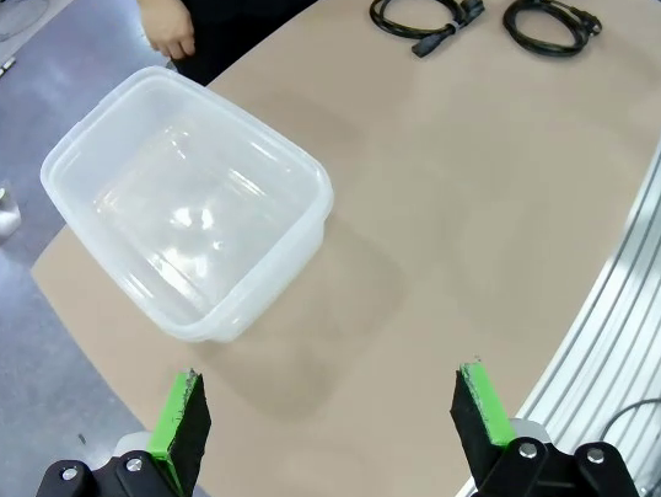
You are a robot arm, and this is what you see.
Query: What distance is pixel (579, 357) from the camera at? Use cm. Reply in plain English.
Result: Relative to the camera, pixel (579, 357) sits at a depth of 56.0cm.
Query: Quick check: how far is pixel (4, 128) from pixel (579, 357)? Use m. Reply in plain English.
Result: The vector from pixel (4, 128) to pixel (579, 357) has a length of 2.833m.
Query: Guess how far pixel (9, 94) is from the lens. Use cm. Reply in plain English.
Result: In camera coordinates, pixel (9, 94) has a depth of 217.6cm.
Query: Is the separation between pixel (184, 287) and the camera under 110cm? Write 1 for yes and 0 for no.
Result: 1
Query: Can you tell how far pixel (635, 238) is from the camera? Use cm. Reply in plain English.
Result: In camera coordinates, pixel (635, 238) has a depth of 62.2cm.
